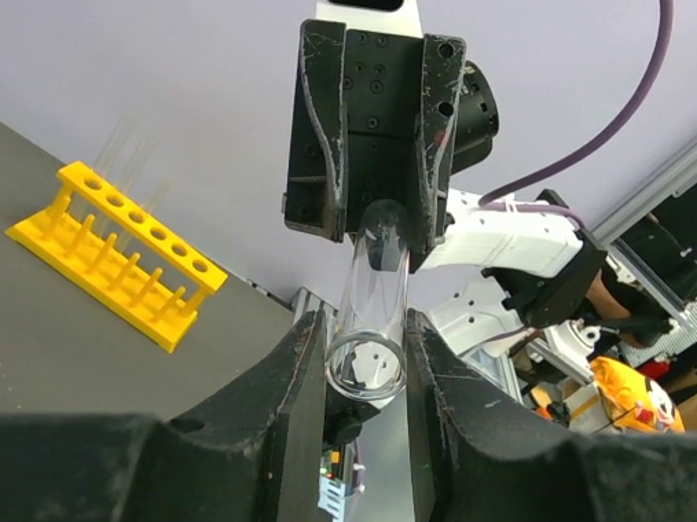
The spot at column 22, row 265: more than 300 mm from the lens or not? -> yes
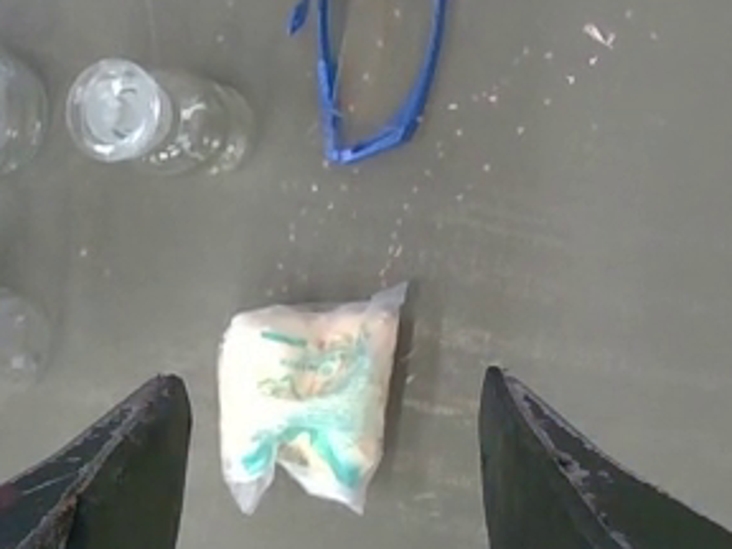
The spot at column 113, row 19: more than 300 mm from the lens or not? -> yes
